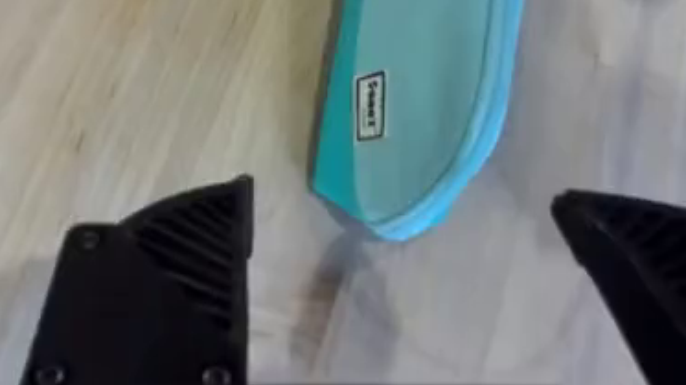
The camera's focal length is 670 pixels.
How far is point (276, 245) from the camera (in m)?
0.33
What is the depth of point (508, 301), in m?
0.37
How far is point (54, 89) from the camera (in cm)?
31.9
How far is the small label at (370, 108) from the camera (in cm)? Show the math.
Real size ≈ 3.1 cm
Opposite edges: (370, 74), (370, 139)
Apparent size = 139 − 74 = 65 px
Distance from the camera = focal length × real size ÷ apparent size = 670 × 3.1 ÷ 65 = 32.0 cm
